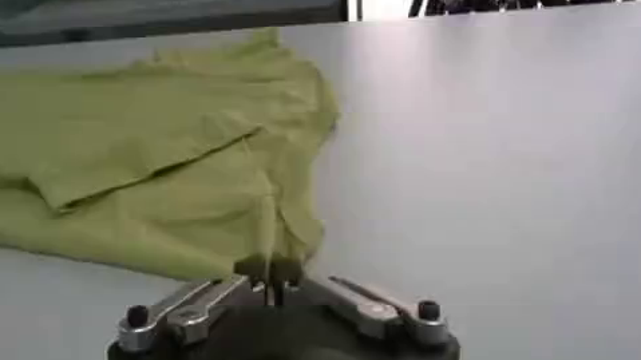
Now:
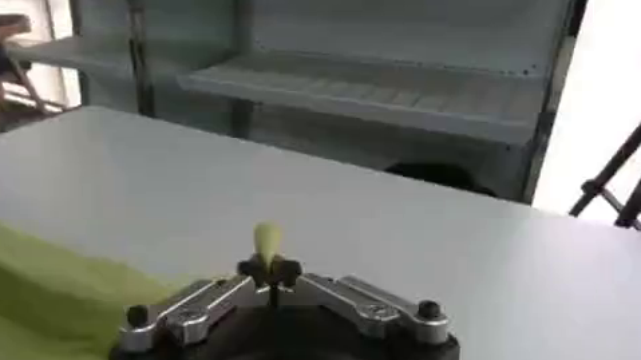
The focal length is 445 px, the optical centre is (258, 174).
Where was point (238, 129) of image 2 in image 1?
hidden
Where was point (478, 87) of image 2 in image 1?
out of view
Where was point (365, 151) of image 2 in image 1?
hidden
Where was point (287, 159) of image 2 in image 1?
[119, 44]
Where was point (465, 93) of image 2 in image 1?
out of view
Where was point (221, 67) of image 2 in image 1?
[45, 6]
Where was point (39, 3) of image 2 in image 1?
out of view
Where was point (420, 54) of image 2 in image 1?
out of view
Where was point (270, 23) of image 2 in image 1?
out of view
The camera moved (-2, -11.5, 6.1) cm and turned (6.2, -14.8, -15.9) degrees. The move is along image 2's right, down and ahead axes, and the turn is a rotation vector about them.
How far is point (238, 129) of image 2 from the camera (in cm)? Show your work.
Match in image 1: hidden, so can't triangulate
Depth ≈ 160.0 cm
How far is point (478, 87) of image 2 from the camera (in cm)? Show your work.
Match in image 1: out of view, so can't triangulate
Depth ≈ 103.6 cm
